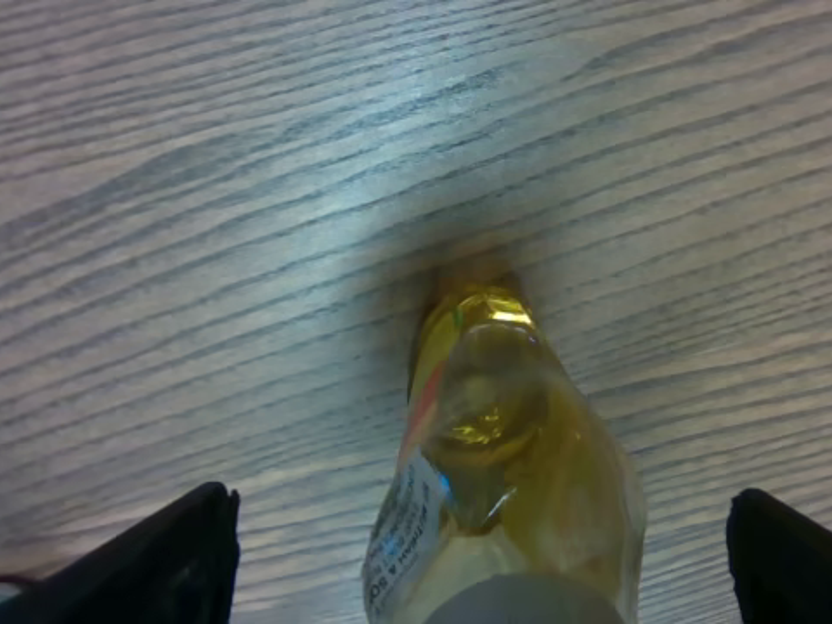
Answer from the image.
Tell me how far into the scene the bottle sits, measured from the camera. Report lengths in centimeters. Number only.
7.7
